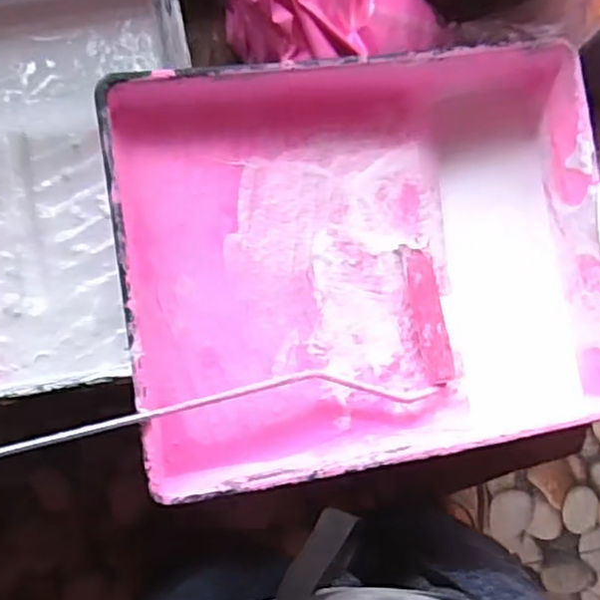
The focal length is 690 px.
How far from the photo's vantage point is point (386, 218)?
537 millimetres

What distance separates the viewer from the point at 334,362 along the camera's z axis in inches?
20.18

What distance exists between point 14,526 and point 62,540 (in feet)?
0.307

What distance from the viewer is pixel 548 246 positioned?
57.8cm

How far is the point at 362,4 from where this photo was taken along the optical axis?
1.928ft

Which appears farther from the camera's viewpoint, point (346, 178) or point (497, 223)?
point (497, 223)

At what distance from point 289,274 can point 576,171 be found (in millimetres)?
229

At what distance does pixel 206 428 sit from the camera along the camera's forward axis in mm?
477

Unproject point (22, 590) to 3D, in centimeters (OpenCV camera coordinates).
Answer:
(-51.7, 54.1, 119.2)

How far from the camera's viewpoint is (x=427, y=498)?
126.6 centimetres

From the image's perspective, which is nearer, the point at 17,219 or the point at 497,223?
the point at 17,219

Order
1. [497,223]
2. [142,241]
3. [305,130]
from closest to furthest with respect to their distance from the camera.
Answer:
[142,241], [305,130], [497,223]

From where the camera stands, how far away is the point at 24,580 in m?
1.196

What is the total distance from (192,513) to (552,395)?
0.749 m

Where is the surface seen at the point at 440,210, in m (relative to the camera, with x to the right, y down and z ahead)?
(0.107, -0.067, 0.568)

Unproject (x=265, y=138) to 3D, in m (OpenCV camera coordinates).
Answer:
(-0.028, -0.112, 0.506)

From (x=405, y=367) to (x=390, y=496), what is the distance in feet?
2.660

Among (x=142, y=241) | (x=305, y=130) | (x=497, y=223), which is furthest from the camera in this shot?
(x=497, y=223)

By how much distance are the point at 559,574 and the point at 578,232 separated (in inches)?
39.81

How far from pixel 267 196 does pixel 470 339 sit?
0.203 m

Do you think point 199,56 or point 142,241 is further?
point 199,56

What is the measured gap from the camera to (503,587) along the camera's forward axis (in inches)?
21.31

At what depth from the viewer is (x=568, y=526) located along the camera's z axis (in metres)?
1.346
